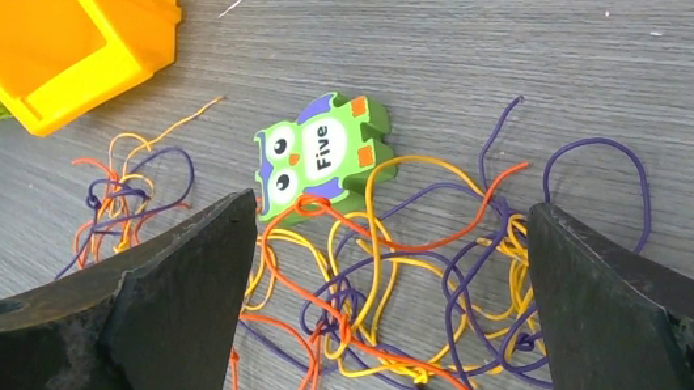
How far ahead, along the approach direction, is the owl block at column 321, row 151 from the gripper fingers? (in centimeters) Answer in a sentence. Moving straight along its axis, the tool tip reaches the level of the owl block at column 321, row 151 after 8.3 centimeters.
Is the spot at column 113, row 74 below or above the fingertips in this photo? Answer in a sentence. The spot at column 113, row 74 appears above the fingertips in the photo.
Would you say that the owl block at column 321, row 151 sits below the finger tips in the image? No.
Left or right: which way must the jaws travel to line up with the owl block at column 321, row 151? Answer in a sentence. With the gripper as reference, the owl block at column 321, row 151 sits to the left.
